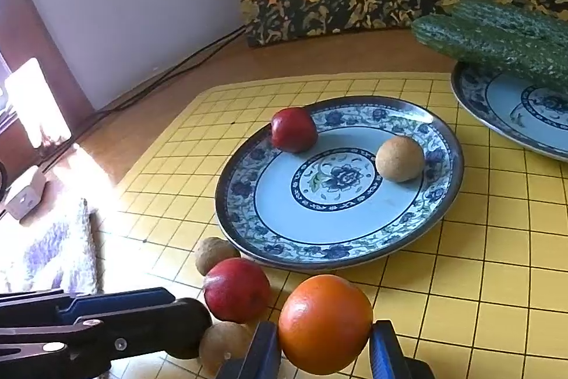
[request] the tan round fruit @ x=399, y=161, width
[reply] About 1.0 in.
